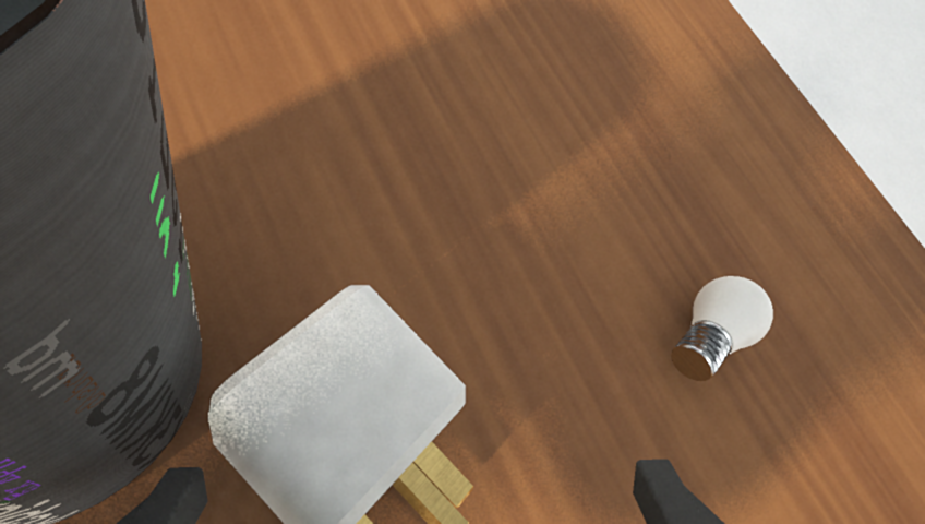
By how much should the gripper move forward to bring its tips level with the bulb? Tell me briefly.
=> 74 millimeters or so.
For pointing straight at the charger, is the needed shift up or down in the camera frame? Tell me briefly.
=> Up in the wrist-cam view.
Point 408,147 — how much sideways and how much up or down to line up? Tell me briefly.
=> Shift 8 millimeters to the left and 48 millimeters up.
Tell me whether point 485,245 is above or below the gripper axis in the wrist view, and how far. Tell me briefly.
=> A correction of 18 millimeters up.
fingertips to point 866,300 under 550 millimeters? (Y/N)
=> Y
